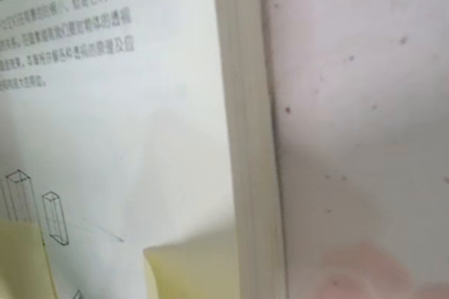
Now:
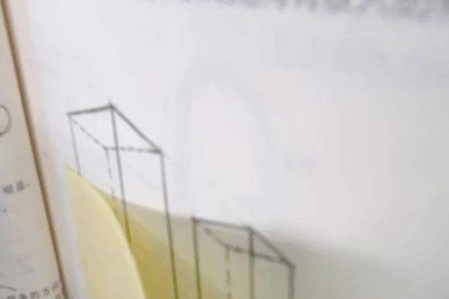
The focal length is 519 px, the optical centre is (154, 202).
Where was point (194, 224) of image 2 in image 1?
[6, 177]
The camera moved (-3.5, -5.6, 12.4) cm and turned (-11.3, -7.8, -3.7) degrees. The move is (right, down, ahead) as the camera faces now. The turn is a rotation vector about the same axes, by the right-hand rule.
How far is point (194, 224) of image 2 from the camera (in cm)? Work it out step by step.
In image 1: (6, 177)
Lens distortion: small
Corrected for the turn = (6, 177) rotated by (11.3, 7.8, 3.7) degrees = (82, 67)
Shift in y = 67 - 224 = -157 px
Pixels from centre = 67 - 202 = -135 px
Depth = (focal length × move down - pixels from centre × move ahead) / shift = (519 × (-5.6) - (-135) × 12.4) / (-157) = (-2906.4 - (-1674)) / (-157) = -1232.4 / (-157) = 7.8 cm
